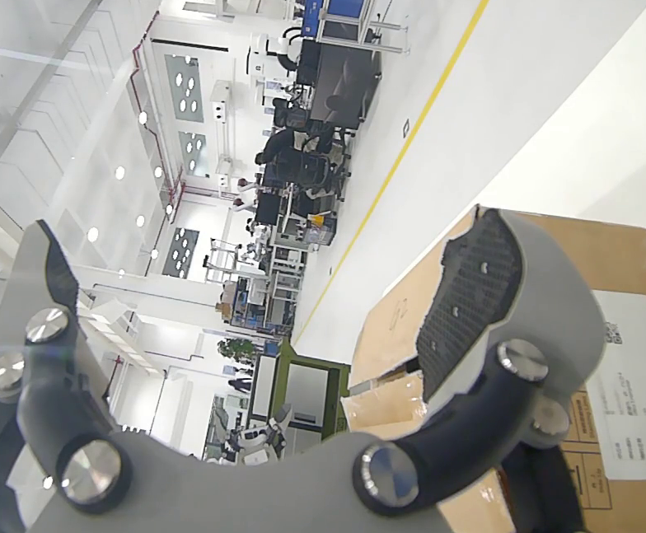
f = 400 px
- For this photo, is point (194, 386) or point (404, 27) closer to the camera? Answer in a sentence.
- Point (404, 27) sits closer.
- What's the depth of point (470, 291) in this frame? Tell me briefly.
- 9.5 centimeters or so.
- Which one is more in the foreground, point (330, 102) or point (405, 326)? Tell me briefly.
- Looks like point (405, 326).
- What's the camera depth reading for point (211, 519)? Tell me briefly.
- Close to 5.6 centimeters.
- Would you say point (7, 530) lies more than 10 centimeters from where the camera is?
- no
